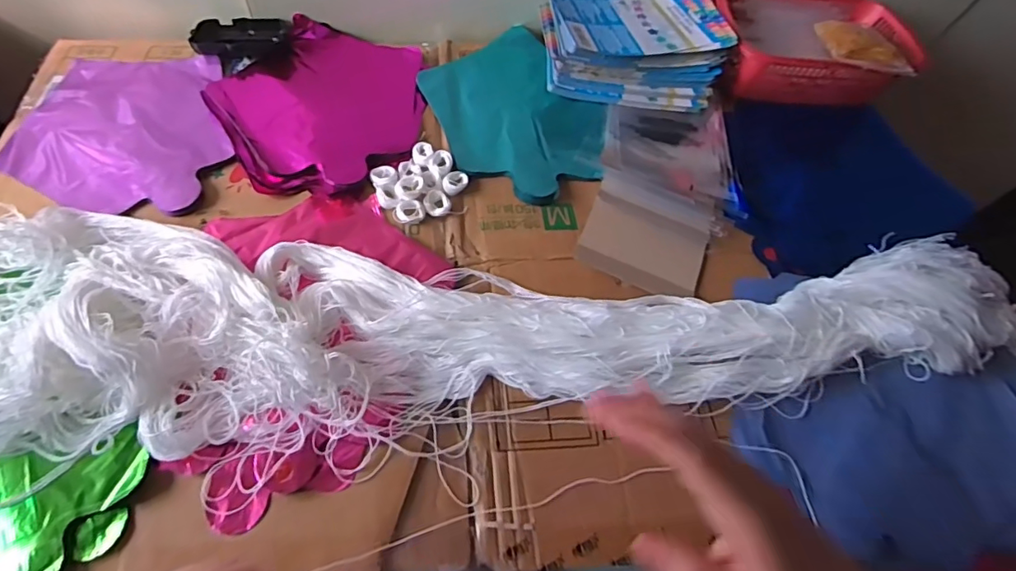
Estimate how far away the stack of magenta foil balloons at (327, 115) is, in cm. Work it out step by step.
Edges: (204, 101), (424, 101)
Actual size ≈ 25.0 cm
Size in pixels = 424 − 204 = 220 px
Focal length ≈ 530 px
Distance = focal length × actual size ÷ size in pixels = 530 × 25.0 ÷ 220 = 60.2 cm
